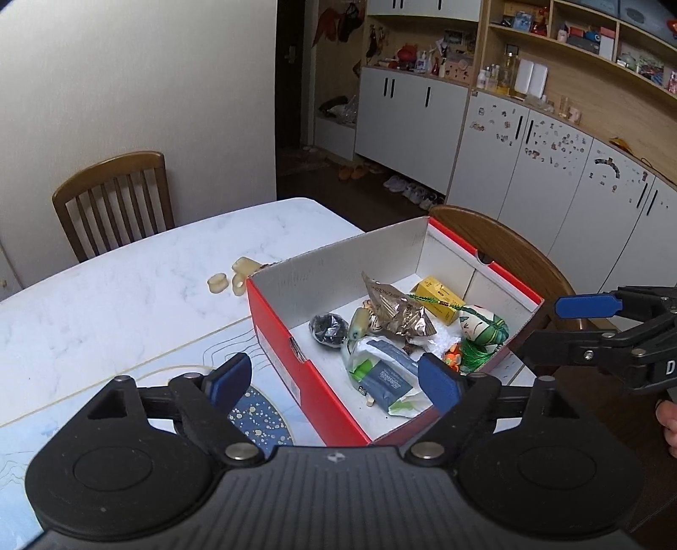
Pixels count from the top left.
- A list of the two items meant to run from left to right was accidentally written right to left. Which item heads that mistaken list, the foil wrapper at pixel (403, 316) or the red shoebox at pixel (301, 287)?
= the foil wrapper
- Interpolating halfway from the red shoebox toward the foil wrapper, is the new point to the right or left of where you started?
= right
